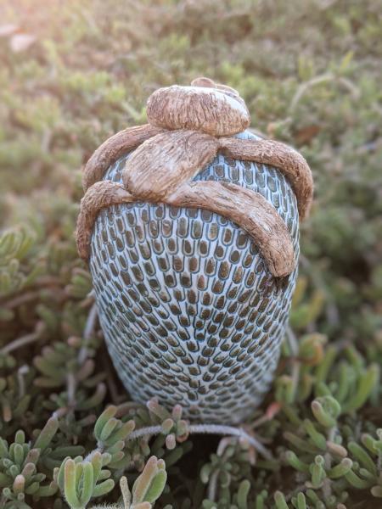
(1) Find the distance between the spot at [165, 286] and the camera. (Unit: centimetres) Use a full sentence.
Solution: The spot at [165, 286] appears at a camera distance of 41.8 centimeters.
(2) Check which of the ceramic sculpture at [193, 251] and the spot at [16, 299] is farther from the camera. Use a full sentence.
Solution: In this photo, of the ceramic sculpture at [193, 251] and the spot at [16, 299], the more distant one is the spot at [16, 299].
(3) Can you tell how far the plant stem at [206, 431] is from the camera, in centimetres? Use a full sentence.
Solution: The plant stem at [206, 431] appears at a camera distance of 47.8 centimeters.
(4) Estimate how far from the lens the spot at [77, 81] is. (Unit: centimetres) Use a full sentence.
Solution: In camera coordinates, the spot at [77, 81] has a depth of 62.3 centimeters.
